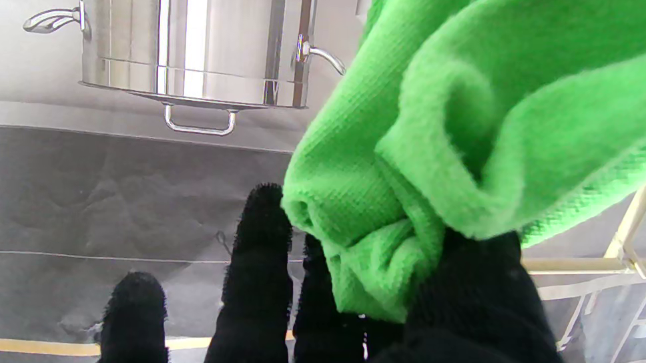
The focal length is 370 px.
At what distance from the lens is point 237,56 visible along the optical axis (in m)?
0.472

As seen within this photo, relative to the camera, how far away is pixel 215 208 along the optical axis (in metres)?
0.519

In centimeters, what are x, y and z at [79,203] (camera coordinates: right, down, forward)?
(-32.2, 2.9, 47.7)

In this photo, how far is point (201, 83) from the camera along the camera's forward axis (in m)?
0.472

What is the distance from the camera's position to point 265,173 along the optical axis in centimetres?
52.0

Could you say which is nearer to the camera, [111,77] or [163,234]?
[111,77]

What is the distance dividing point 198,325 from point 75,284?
181 millimetres

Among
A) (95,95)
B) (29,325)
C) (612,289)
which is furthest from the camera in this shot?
(612,289)

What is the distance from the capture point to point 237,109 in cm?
48.7

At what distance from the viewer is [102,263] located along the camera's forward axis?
1.650ft

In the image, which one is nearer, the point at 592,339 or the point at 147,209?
the point at 147,209

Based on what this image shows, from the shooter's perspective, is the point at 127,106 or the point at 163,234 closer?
the point at 127,106

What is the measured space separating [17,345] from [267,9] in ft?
1.895

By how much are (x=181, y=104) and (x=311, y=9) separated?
0.209 meters

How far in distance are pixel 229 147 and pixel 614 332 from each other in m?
1.109

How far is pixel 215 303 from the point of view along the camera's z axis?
0.562 meters

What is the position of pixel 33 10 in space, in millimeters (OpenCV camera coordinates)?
(-330, -195, 411)

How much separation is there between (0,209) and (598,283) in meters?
1.132

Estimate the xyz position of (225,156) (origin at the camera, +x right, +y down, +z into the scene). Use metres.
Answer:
(-0.135, -0.034, 0.503)

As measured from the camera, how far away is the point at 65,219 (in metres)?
0.478

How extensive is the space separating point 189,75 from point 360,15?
238mm

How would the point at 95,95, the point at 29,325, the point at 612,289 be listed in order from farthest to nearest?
the point at 612,289, the point at 29,325, the point at 95,95

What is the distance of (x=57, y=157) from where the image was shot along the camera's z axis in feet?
1.498
